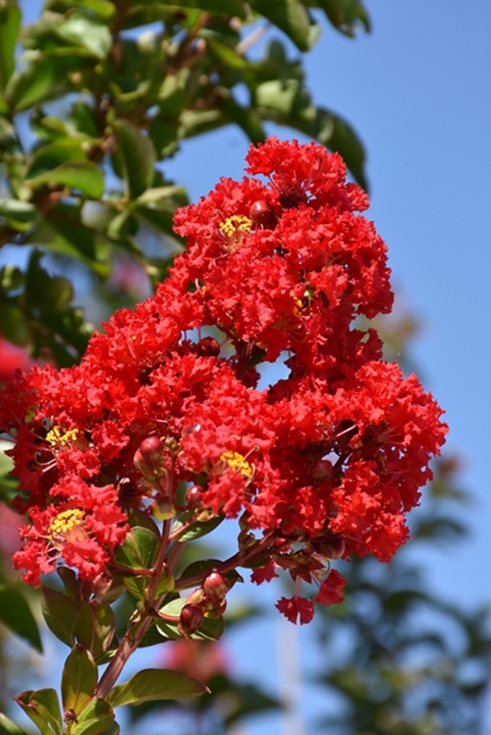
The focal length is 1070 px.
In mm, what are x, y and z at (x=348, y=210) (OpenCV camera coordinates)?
(130, -199, 1358)

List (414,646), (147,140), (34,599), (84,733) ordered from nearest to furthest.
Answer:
(84,733) < (147,140) < (34,599) < (414,646)

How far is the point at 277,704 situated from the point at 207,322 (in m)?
2.01

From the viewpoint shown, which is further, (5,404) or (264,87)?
(264,87)

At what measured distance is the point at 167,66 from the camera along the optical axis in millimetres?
2362

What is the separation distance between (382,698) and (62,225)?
2.63m

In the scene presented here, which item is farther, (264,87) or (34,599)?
(34,599)

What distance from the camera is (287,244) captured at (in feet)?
4.15

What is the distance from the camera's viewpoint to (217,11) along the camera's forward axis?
209 cm

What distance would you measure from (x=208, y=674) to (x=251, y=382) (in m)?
2.71

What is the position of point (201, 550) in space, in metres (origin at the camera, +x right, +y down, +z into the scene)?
(-0.15, 0.62, 3.67)

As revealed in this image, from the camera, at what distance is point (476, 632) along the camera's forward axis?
171 inches

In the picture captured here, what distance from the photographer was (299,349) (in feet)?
4.04

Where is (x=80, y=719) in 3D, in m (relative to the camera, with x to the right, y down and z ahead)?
(-0.18, 0.39, 1.18)

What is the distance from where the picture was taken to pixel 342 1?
2.26 m

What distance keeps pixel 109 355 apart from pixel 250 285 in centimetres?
18

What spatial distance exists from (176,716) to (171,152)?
1.78 metres

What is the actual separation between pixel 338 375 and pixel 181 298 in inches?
8.2

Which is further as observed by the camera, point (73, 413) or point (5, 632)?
point (5, 632)

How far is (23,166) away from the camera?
2.18 m

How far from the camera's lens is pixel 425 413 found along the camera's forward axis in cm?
124

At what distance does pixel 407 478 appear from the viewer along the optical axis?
49.9 inches

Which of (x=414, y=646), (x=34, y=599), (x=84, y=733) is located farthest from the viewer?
(x=414, y=646)
